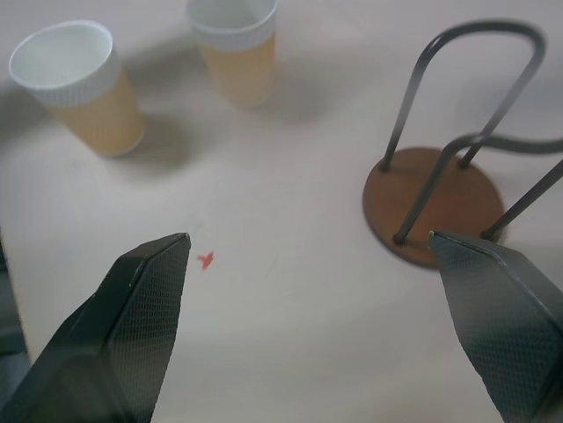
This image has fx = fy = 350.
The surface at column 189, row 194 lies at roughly 29 centimetres from the camera.
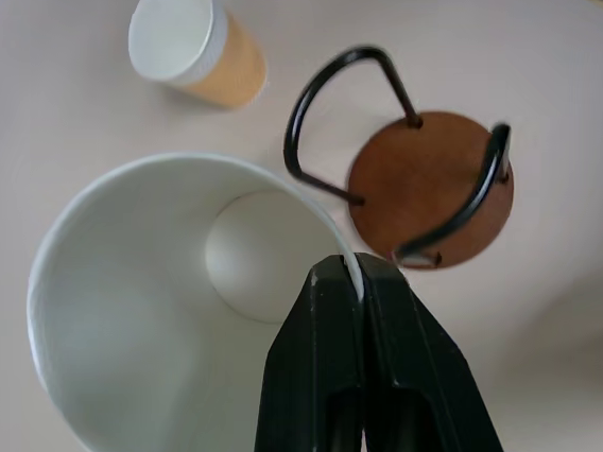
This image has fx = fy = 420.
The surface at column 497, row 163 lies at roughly 16 centimetres from the camera.
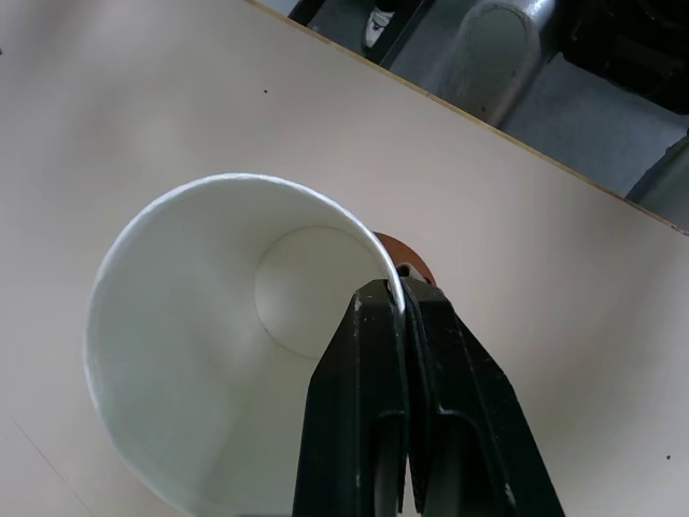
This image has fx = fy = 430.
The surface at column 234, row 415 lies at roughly 12 centimetres from the camera.
